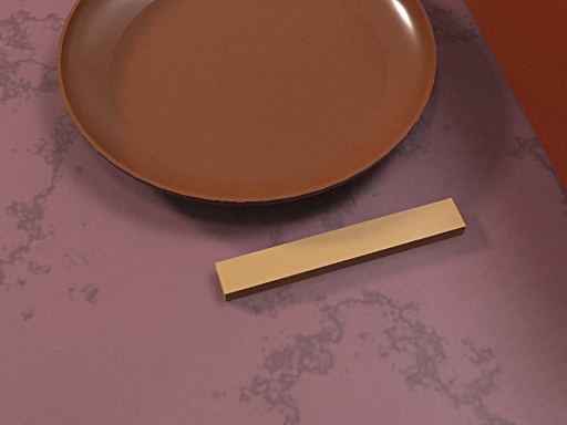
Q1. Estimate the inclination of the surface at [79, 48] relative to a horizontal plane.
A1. about 40°

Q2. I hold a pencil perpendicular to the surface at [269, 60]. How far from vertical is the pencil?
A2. about 0°

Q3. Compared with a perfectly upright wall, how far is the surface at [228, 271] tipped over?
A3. about 90°

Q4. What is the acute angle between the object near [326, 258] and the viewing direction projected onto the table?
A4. about 72°

